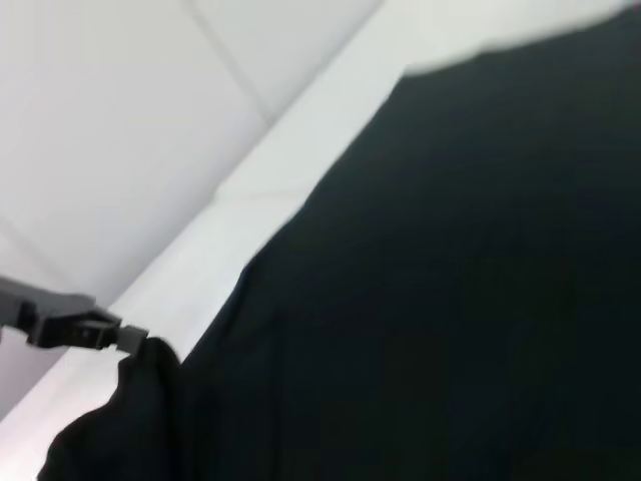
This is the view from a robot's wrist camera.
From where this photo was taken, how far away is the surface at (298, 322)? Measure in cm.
Maybe 51.3 cm.
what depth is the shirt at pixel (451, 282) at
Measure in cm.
I'd say 43.9 cm.
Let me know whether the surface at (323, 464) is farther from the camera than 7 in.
Yep
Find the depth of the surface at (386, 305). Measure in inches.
Somewhere near 18.2 in.
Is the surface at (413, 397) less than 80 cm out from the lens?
Yep
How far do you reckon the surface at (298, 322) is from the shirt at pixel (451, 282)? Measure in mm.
That's roughly 141 mm.
